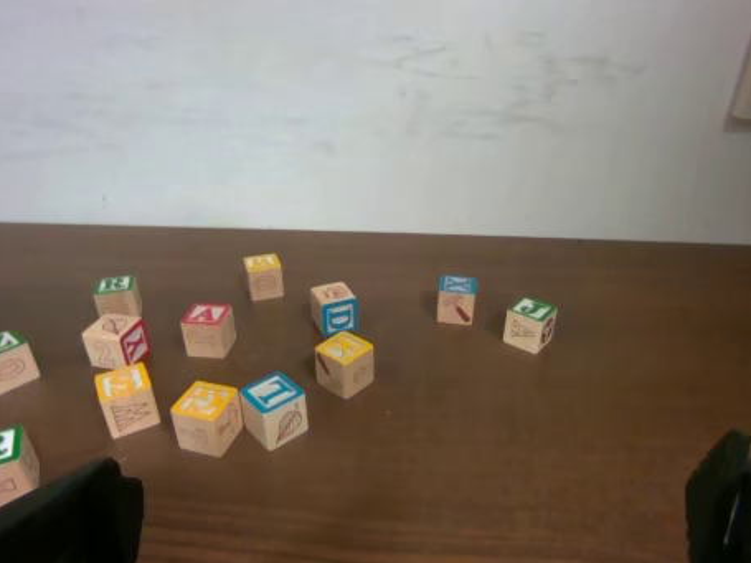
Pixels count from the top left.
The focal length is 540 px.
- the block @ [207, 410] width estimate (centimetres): 4.2
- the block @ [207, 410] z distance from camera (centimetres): 32.1
